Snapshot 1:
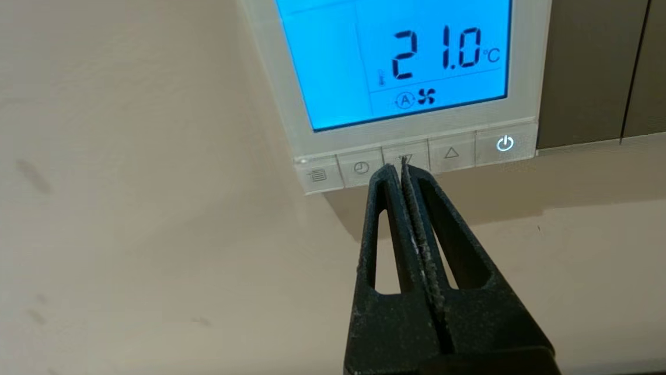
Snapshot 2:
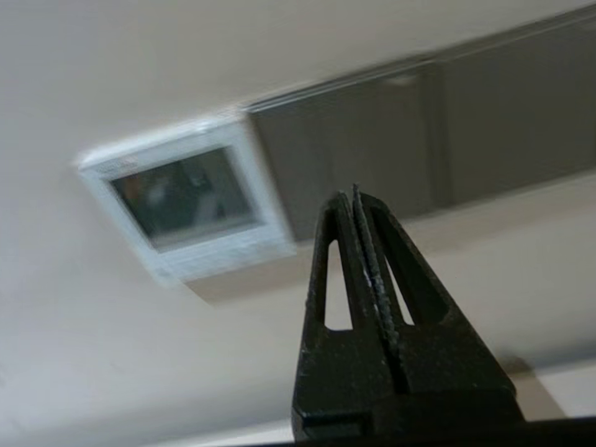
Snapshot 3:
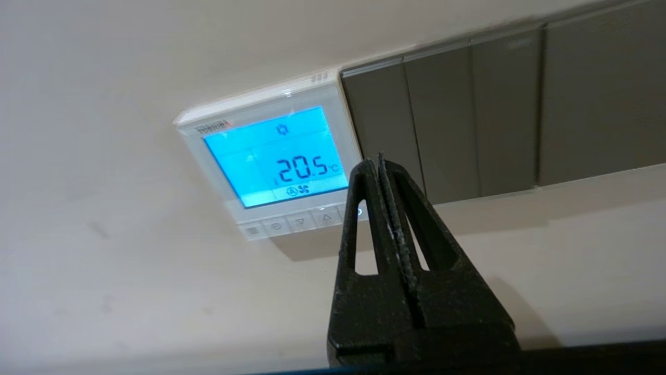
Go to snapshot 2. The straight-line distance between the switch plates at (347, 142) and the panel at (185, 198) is 9.8 centimeters.
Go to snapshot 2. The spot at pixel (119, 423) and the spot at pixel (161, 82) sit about 32.6 centimeters from each other.
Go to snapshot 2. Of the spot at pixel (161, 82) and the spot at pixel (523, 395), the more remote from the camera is the spot at pixel (523, 395).
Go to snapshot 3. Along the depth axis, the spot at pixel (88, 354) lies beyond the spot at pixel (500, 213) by 14.2 centimeters.
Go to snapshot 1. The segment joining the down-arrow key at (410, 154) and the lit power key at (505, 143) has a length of 3.3 centimeters.
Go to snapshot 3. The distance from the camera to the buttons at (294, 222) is 22.7 centimeters.
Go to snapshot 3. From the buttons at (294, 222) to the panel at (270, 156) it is 5.1 centimeters.
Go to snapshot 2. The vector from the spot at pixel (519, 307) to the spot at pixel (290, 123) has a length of 23.1 centimeters.
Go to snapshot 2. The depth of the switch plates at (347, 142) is 21.7 centimeters.
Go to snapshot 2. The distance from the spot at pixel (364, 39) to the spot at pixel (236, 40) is 6.3 centimeters.
